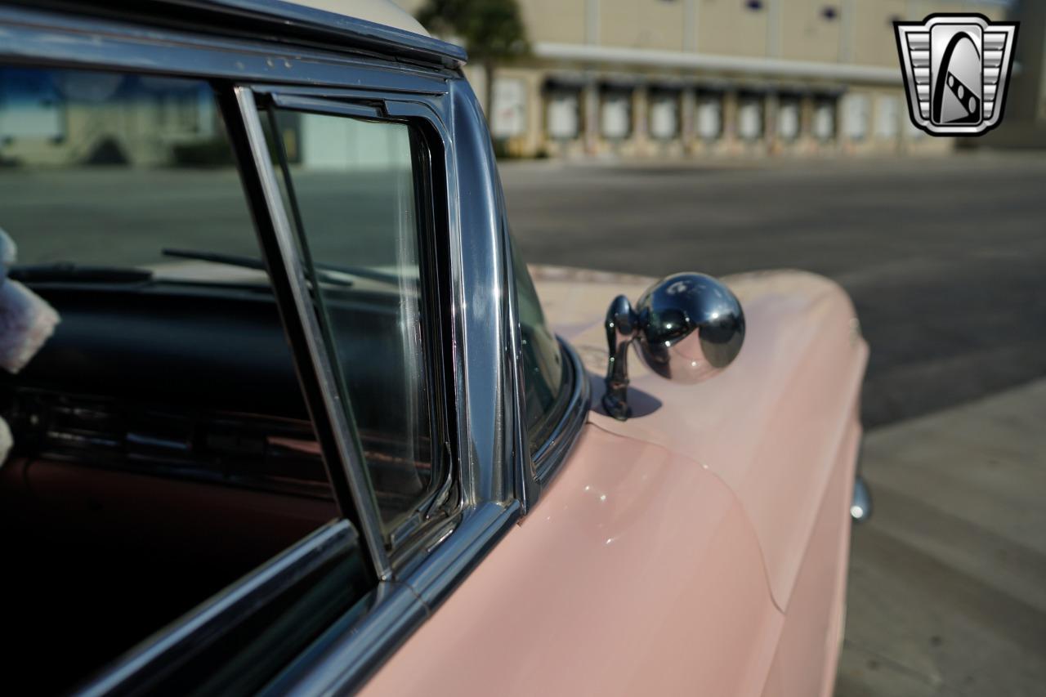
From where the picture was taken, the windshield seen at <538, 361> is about 1.51 m away.
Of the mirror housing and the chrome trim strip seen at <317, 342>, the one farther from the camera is the mirror housing.
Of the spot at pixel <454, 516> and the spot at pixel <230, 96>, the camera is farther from the spot at pixel <454, 516>.
